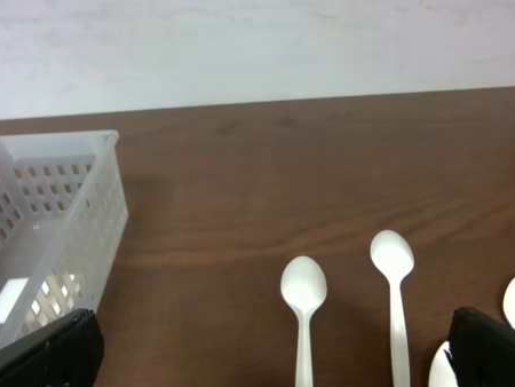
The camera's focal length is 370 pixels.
The spoon seen at (302, 278) is at a depth of 30.9 cm.
The approach depth from the fingertips to the basket seen at (15, 223) is about 24.0 cm.
Relative to the end effector, the spoon seen at (302, 278) falls on the right.
The left/right displacement of the basket seen at (15, 223) relative to the tool tip is 24.4 cm left.
